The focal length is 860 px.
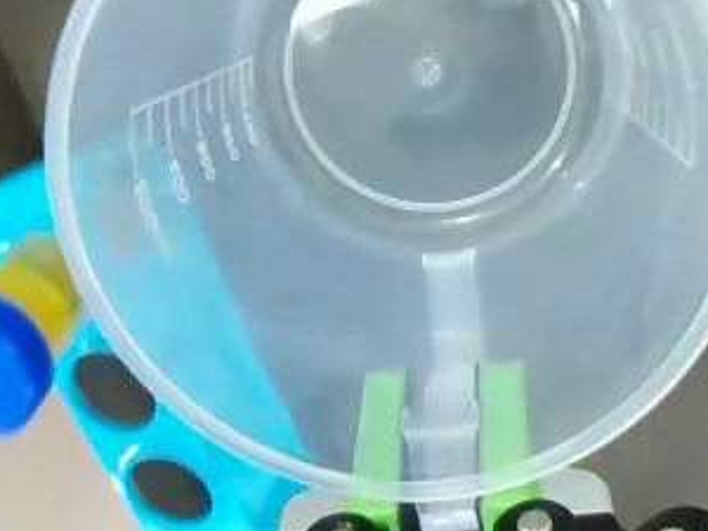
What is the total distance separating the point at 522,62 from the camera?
0.208 meters

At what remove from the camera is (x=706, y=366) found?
28.2 centimetres

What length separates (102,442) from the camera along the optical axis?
10.07 inches

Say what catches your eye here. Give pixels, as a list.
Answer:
- beaker (414,119)

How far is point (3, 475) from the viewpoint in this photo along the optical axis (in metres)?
0.354

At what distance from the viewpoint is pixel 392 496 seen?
12.0 centimetres

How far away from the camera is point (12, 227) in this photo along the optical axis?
233mm

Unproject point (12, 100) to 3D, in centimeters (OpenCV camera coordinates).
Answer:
(-11.6, -5.4, 27.1)

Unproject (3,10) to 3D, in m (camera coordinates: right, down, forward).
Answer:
(-0.120, -0.085, 0.267)

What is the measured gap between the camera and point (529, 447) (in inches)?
4.93

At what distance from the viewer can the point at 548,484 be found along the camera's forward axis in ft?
0.399

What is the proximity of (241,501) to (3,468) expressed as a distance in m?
0.150

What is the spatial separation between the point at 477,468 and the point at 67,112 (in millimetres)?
77

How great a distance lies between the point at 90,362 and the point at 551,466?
16.5 cm
